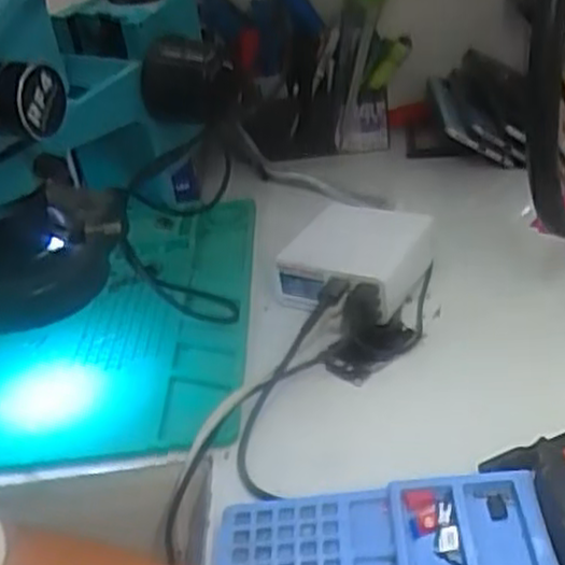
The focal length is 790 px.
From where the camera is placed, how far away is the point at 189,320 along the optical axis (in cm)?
54.6

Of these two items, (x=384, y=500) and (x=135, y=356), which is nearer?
(x=384, y=500)

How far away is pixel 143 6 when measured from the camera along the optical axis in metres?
0.495

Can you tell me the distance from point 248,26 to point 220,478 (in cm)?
50.3

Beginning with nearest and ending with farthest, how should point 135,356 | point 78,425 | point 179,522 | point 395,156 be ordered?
point 179,522 → point 78,425 → point 135,356 → point 395,156

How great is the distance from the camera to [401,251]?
0.564 m

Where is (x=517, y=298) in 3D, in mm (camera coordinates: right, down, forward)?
(165, 11, 543)

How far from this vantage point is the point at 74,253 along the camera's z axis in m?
0.444

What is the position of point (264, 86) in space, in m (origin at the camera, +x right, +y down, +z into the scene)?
(-0.018, -0.194, 0.781)

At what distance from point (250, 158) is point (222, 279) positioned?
0.207 metres

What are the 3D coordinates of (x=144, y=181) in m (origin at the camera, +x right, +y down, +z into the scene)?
(-0.091, -0.067, 0.531)

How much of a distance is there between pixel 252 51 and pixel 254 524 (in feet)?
1.791

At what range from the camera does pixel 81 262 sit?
0.445m

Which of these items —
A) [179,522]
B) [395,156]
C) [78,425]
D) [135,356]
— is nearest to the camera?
[179,522]

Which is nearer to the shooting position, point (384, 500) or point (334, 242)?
point (384, 500)

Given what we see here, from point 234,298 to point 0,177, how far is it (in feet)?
0.716

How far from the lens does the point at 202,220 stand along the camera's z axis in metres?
0.681

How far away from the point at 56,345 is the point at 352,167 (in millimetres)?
353

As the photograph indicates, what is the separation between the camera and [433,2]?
88.3 centimetres

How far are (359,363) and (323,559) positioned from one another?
0.519 feet

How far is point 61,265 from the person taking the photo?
442 mm

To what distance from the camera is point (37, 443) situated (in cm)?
48.8

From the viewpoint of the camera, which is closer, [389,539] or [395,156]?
[389,539]
